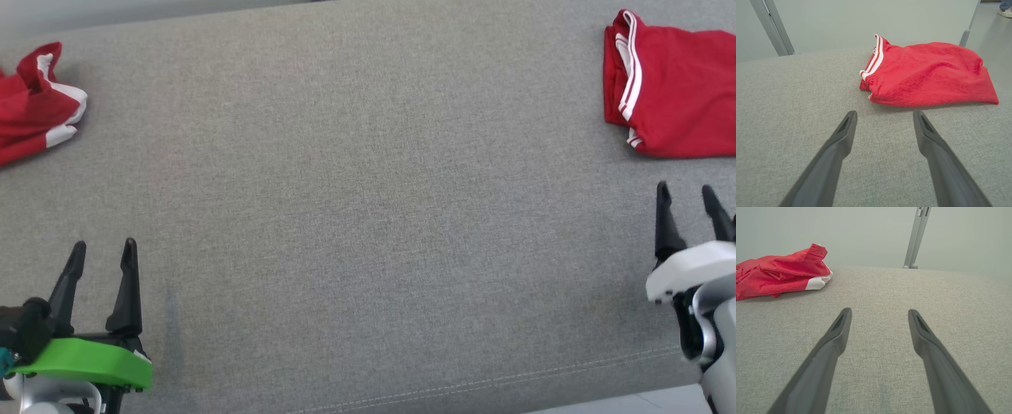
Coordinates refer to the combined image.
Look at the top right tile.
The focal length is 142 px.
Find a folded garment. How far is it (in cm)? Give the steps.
Location: (925, 74)
Edges: (865, 67), (992, 83)
Size in pixels = sqrt((992 - 865)**2 + (83 - 67)**2) = 128 px
Physical size ~ 19.5 cm
Depth = focal length * physical size / size in pixels = 142 * 19.5 / 128 = 21.6 cm
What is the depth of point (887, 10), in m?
0.609
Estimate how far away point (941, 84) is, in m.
0.207
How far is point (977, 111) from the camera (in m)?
0.197
